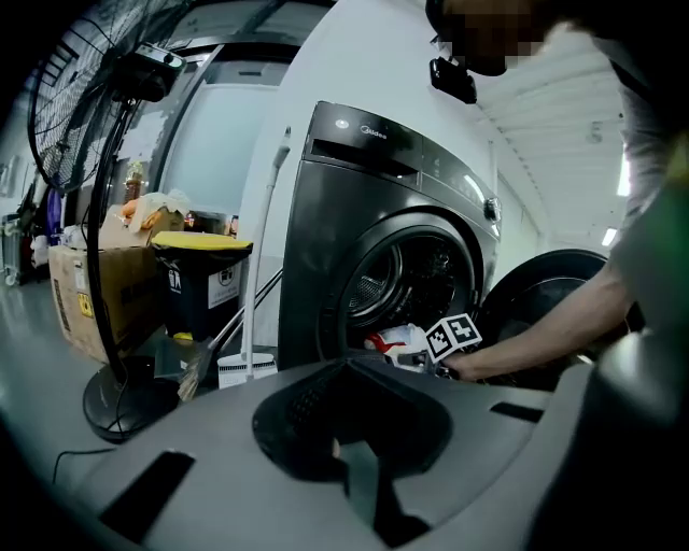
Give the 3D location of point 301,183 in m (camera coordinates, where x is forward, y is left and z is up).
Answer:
(0.217, 0.060, 0.137)

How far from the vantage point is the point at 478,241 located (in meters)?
0.328

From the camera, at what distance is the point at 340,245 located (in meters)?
0.250

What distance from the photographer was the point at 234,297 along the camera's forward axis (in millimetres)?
746

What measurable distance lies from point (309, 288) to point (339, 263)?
0.209ft

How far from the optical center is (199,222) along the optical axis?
106.1 cm

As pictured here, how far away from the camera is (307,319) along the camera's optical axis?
0.266m

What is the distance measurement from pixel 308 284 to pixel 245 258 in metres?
0.716

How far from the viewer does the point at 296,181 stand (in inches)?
8.50

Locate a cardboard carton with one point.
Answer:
(107,290)

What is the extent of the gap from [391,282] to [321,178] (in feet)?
2.246

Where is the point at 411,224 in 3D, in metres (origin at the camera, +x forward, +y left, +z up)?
(0.275, -0.127, 0.094)

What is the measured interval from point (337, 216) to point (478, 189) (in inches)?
14.69

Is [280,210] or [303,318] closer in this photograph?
[303,318]

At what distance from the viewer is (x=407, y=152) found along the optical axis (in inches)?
9.33

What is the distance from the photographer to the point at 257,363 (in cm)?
54.9

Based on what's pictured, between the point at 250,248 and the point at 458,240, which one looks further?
the point at 250,248

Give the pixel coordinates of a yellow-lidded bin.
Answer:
(205,281)

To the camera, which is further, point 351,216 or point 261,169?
point 261,169
